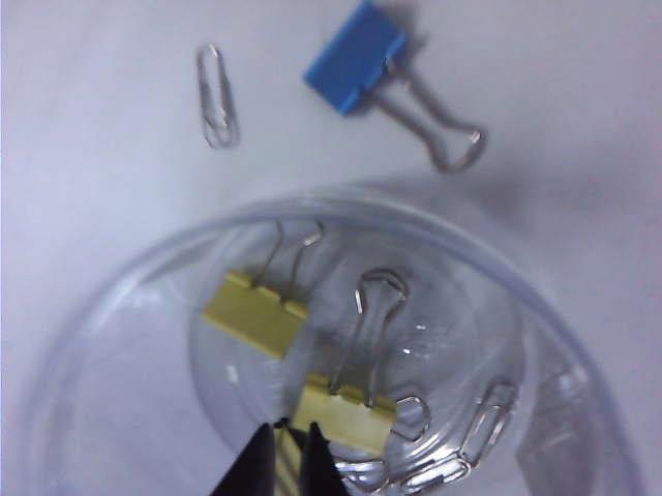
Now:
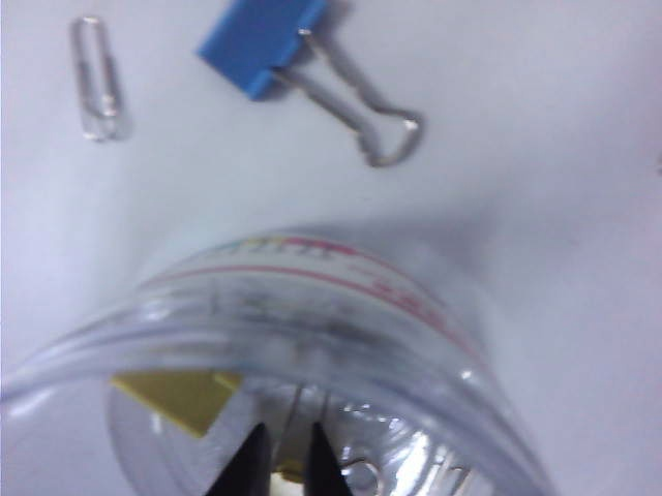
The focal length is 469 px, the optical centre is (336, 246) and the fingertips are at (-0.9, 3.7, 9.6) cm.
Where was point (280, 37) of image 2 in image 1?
[371, 66]
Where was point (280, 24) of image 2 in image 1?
[371, 55]
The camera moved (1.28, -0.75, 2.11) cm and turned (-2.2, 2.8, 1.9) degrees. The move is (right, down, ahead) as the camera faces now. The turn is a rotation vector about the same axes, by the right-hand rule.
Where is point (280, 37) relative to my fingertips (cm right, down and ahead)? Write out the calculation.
Same point in image 1: (371, 66)
Lens distortion: small
Without the rotation = (371, 66) rotated by (2.2, -2.8, -1.9) degrees = (342, 45)
Shift in x = 342 - 280 = 62 px
Pixels from centre = 342 - 336 = 6 px
Depth = (focal length · move right - pixels from centre · move ahead) / shift = (469 · 1.28 - 6 · 2.11) / 62 = (600.32 - 12.66) / 62 = 587.66 / 62 = 9.5 cm
Right of the camera = (x - centre x) · depth / focal length = (280 - 336) · 9.5 / 469 = -1.1 cm
Down from the camera = (y - centre y) · depth / focal length = (37 - 246) · 9.5 / 469 = -4.2 cm
From the fingertips = (right, down, depth) - fingertips = (-1.1, -4.2, 9.5) - (-0.9, 3.7, 9.6) = (-0.2, -7.9, -0.1) cm
If I closed now, would that point be between the fingertips? no
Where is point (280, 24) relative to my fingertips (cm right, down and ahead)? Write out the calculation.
Same point in image 1: (371, 55)
Lens distortion: small
Without the rotation = (371, 55) rotated by (2.2, -2.8, -1.9) degrees = (342, 33)
Shift in x = 342 - 280 = 62 px
Pixels from centre = 342 - 336 = 6 px
Depth = (focal length · move right - pixels from centre · move ahead) / shift = (469 · 1.28 - 6 · 2.11) / 62 = (600.32 - 12.66) / 62 = 587.66 / 62 = 9.5 cm
Right of the camera = (x - centre x) · depth / focal length = (280 - 336) · 9.5 / 469 = -1.1 cm
Down from the camera = (y - centre y) · depth / focal length = (24 - 246) · 9.5 / 469 = -4.5 cm
From the fingertips = (right, down, depth) - fingertips = (-1.1, -4.5, 9.5) - (-0.9, 3.7, 9.6) = (-0.2, -8.2, -0.1) cm
If I closed now, would that point be between the fingertips? no
